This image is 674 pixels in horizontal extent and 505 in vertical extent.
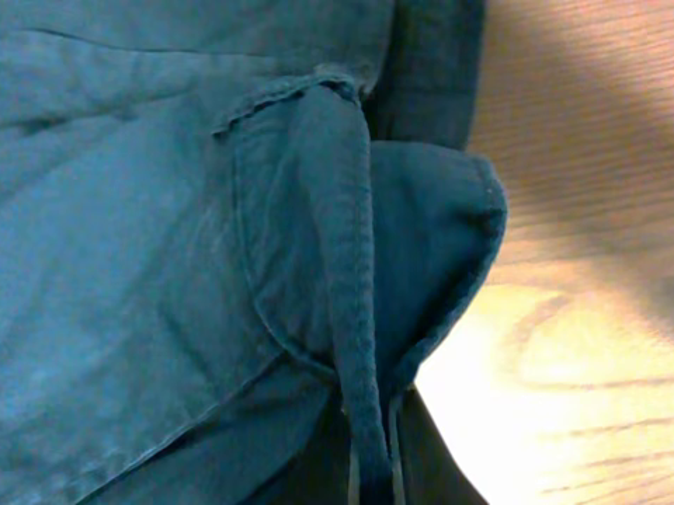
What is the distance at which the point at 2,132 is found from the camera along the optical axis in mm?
246

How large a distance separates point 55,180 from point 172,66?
0.083 meters

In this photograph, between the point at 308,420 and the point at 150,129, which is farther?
the point at 150,129

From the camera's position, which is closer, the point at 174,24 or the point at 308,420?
the point at 308,420

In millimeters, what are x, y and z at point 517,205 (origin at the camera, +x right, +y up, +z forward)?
(95, 25, 233)

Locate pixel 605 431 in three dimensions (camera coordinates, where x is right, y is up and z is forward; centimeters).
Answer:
(13.9, -9.2, 22.3)

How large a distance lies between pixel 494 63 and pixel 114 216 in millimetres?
214

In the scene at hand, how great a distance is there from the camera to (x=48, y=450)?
0.750 feet

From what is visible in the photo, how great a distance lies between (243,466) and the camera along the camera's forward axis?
0.704ft

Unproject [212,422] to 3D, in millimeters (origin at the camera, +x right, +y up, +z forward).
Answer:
(-58, -81, 220)

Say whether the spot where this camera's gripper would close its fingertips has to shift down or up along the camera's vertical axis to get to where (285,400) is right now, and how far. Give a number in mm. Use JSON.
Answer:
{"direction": "down", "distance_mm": 35}

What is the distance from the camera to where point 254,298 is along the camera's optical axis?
219 millimetres

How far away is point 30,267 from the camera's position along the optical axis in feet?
0.774

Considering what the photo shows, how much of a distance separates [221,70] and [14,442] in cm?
21.0

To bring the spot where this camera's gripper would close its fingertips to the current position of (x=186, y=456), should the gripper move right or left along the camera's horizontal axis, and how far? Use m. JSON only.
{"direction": "left", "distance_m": 0.078}

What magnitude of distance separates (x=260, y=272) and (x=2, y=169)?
144 mm

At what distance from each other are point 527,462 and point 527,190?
0.140m

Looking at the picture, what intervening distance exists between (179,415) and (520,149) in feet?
0.713

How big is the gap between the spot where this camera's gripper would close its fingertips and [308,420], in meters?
0.124

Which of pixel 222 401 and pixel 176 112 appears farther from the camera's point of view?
pixel 176 112

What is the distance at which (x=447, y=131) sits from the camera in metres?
0.236

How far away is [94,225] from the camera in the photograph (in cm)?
23.7

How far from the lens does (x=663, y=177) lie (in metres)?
0.230

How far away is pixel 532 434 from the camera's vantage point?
8.85 inches

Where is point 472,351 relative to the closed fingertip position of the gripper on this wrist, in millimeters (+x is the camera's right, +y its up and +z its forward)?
(62, -16, 134)
